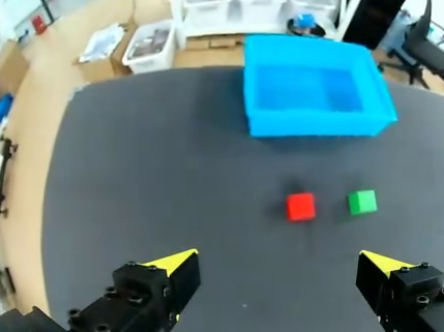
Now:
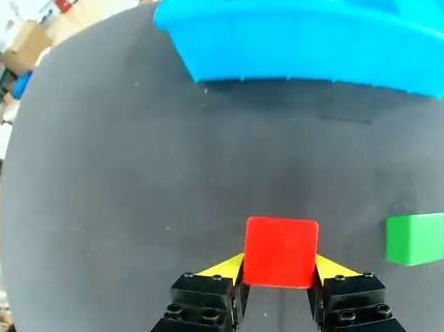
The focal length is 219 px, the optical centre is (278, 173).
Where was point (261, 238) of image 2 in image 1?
[303, 201]
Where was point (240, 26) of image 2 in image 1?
[285, 117]
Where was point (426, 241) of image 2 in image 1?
[366, 202]
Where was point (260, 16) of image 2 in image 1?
[294, 114]
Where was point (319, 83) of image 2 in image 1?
[312, 136]
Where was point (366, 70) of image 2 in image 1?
[334, 129]
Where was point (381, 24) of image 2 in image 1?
[341, 114]
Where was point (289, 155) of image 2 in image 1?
[303, 171]
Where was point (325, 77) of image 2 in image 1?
[315, 133]
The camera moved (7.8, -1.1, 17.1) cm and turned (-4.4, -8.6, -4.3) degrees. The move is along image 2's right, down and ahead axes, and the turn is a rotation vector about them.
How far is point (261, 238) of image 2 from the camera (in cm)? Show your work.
Same point in image 1: (303, 201)
Lens distortion: small
With the camera's turn undone = (303, 201) rotated by (4.4, 8.6, 4.3) degrees = (335, 188)
Shift in x = 335 - 261 = 74 px
Pixels from centre = 335 - 278 = 57 px
Depth = (focal length × move right - pixels from centre × move ahead) / shift = (219 × 7.8 - 57 × 17.1) / 74 = (1708.2 - 974.7) / 74 = 733.5 / 74 = 9.9 cm
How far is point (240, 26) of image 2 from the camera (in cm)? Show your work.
Same point in image 1: (285, 117)
Lens distortion: too large to triangulate
Estimated depth ≈ 10.1 cm
